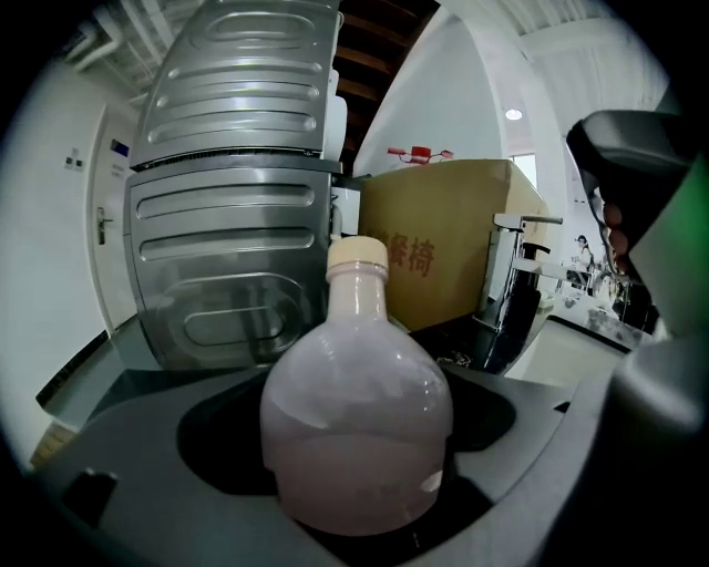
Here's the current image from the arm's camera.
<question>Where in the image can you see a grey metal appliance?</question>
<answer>239,222</answer>
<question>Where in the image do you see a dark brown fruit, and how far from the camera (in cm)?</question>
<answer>I can't answer that: there isn't a dark brown fruit in the photo.</answer>
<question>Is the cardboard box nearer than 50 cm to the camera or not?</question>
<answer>Yes</answer>
